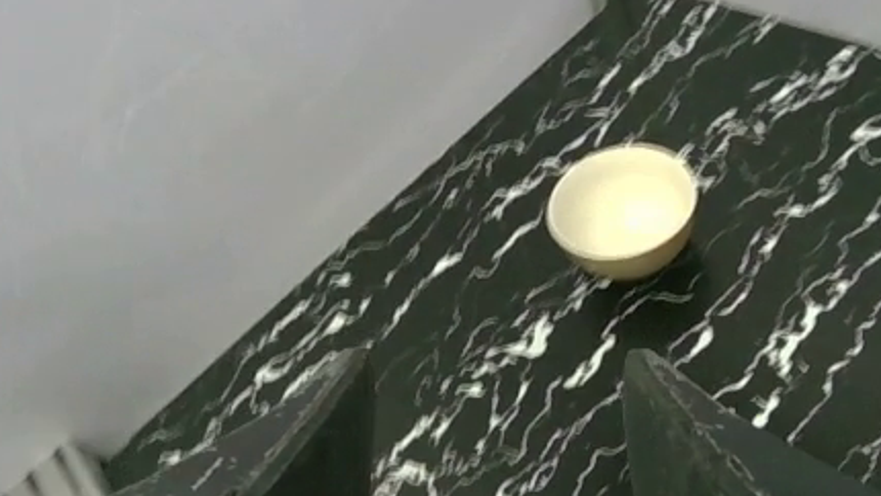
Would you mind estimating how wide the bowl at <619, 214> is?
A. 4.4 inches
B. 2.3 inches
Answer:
A
